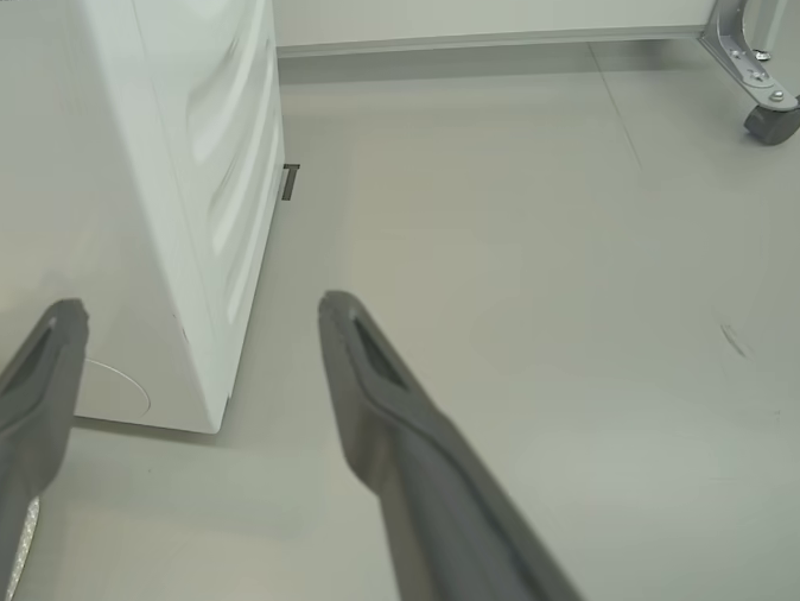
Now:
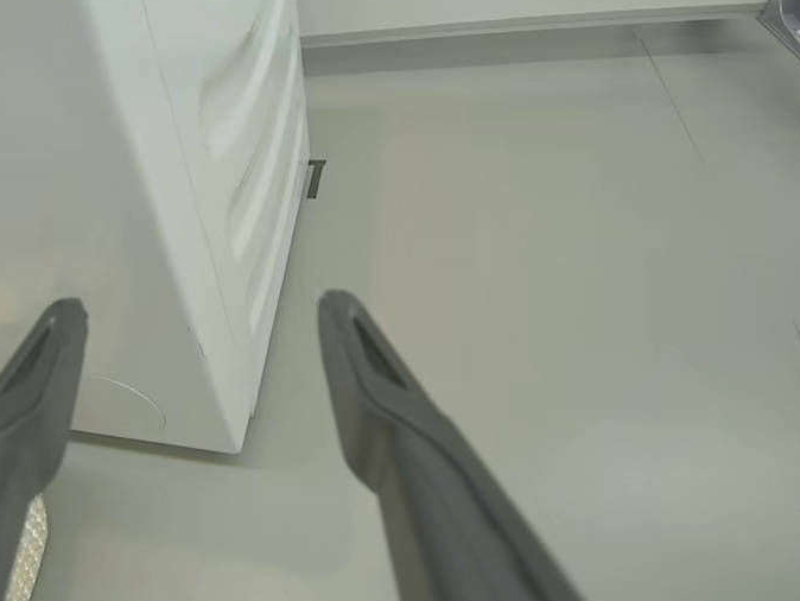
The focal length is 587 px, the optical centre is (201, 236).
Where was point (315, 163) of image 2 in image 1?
[289, 167]
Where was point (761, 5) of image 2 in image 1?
[701, 27]
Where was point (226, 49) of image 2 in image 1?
[209, 64]
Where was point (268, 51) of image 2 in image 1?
[247, 63]
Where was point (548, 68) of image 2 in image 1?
[508, 81]
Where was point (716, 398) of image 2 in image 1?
[644, 383]
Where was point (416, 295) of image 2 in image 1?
[380, 290]
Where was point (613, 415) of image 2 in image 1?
[553, 398]
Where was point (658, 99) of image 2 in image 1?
[605, 112]
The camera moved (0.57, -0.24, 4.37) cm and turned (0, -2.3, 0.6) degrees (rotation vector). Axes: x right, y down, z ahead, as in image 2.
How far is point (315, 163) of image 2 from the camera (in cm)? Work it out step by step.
In image 1: (289, 167)
Lens distortion: small
With the camera's turn undone = (289, 167) rotated by (0, 2.3, -0.6) degrees = (313, 165)
Shift in x = 313 - 315 = -2 px, too small to triangulate
Depth ~ 79.9 cm
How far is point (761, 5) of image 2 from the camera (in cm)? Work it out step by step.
In image 1: (701, 27)
Lens distortion: too large to triangulate
Depth ~ 70.9 cm
